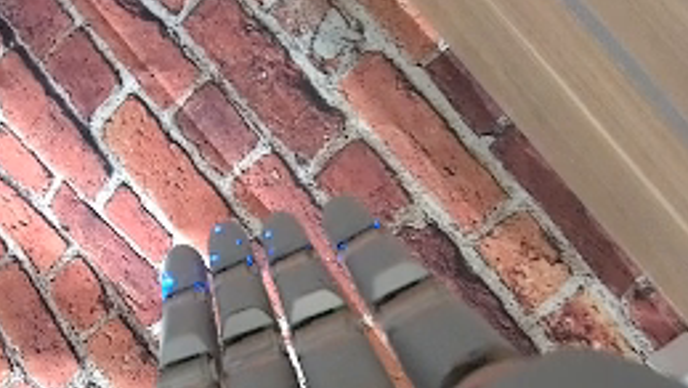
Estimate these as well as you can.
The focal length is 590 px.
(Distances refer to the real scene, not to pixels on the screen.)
The Euclidean distance from the spot at (237, 91) to the spot at (577, 62) measures 0.305m.
In this image, the depth of the spot at (601, 22) is roughly 0.379m.
When the spot at (224, 86) and the spot at (686, 112) are compared by camera distance, the farther is the spot at (224, 86).
Looking through the camera, the spot at (577, 62) is about 0.440m away.
